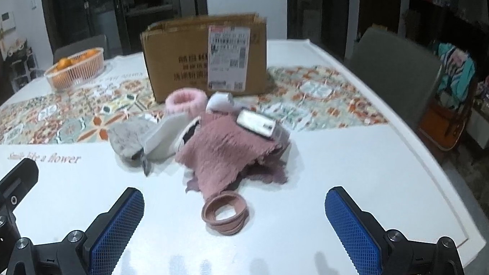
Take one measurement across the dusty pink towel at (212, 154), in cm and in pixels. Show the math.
Actual size ≈ 11.5 cm
Endpoints: (178, 162), (274, 141)
Size in pixels = √((274 − 178)² + (162 − 141)²) = 98 px
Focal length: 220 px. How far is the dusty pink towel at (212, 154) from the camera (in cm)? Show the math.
Depth = focal length × actual size ÷ size in pixels = 220 × 11.5 ÷ 98 = 25.8 cm
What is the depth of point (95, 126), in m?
0.391
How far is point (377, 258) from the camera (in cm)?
5.4
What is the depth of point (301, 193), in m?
0.244
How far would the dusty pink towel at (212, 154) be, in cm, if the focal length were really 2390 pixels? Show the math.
Depth = focal length × actual size ÷ size in pixels = 2390 × 11.5 ÷ 98 = 280.5 cm
